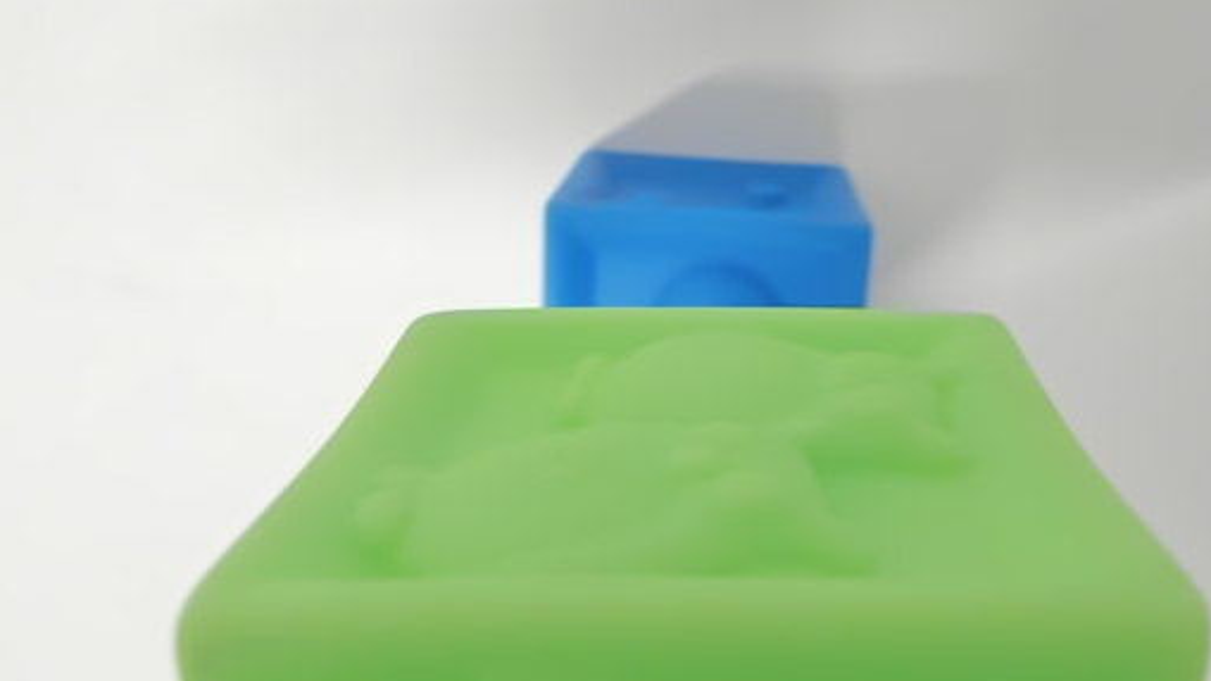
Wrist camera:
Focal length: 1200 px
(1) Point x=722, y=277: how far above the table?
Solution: It's 51 millimeters up.
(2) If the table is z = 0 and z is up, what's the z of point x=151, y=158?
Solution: It's 0 millimeters up.
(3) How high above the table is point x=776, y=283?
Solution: It's 52 millimeters up.
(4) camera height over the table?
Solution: The camera is at 238 millimeters.
